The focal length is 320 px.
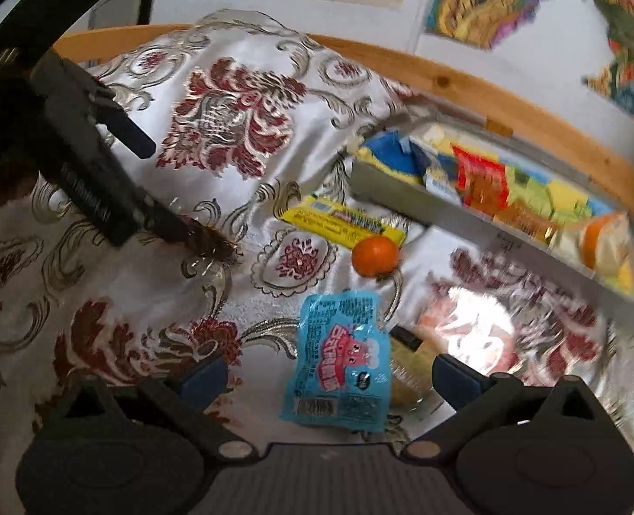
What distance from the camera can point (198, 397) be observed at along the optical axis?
96 mm

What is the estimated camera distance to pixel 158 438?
5.3 cm

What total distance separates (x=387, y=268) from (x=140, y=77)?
1.271 feet

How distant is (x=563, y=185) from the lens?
1.198 feet

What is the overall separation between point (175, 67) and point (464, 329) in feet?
1.36

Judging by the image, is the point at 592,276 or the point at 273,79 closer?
the point at 592,276

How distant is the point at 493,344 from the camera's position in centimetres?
19.1

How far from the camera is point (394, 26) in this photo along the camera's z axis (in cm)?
47.6

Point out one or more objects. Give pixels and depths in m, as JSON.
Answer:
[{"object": "yellow bar", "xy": [344, 222], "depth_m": 0.294}, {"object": "wall", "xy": [465, 65], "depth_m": 0.441}, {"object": "blue packet", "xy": [339, 368], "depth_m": 0.185}, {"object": "beige round snack", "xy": [407, 368], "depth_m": 0.183}, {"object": "grey metal tin", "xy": [500, 242], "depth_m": 0.248}]

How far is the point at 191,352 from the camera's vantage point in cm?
19.5

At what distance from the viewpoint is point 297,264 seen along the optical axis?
250mm

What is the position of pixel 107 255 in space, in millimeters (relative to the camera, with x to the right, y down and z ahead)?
(-175, -5, 227)

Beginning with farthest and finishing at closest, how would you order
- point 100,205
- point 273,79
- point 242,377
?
point 273,79
point 242,377
point 100,205

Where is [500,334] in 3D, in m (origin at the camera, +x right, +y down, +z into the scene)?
(0.128, 0.052, 0.193)

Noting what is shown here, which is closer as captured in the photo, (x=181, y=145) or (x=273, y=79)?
(x=181, y=145)

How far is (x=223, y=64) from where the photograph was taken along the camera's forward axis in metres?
0.33

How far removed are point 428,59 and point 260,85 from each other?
29.0 centimetres

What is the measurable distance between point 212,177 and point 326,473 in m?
0.29
